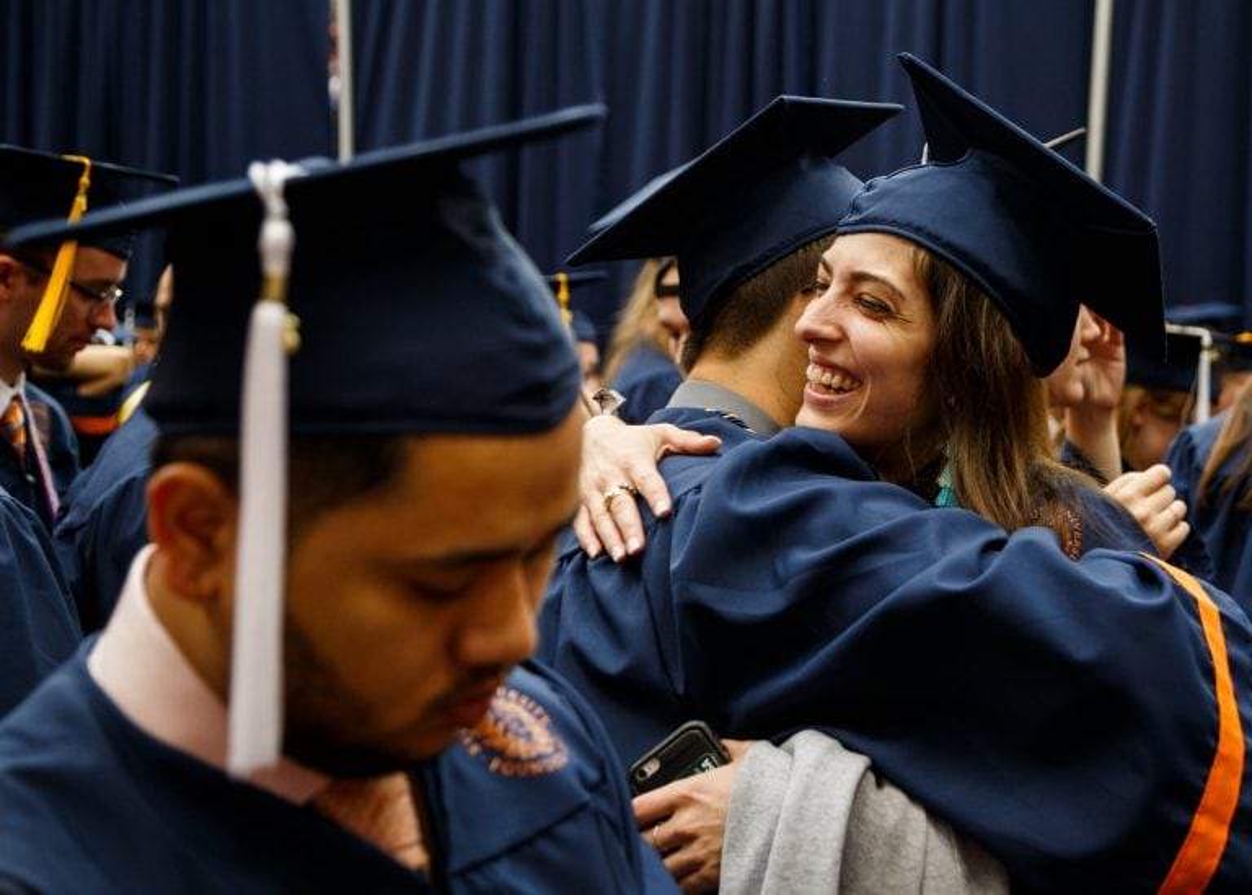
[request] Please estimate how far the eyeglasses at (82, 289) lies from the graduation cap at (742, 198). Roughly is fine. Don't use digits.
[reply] Ninety centimetres.
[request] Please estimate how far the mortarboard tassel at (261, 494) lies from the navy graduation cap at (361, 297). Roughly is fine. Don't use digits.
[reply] Eleven centimetres.
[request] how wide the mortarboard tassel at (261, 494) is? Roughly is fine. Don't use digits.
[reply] Two centimetres.
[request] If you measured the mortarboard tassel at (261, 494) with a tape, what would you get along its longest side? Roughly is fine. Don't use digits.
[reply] Twenty-eight centimetres.
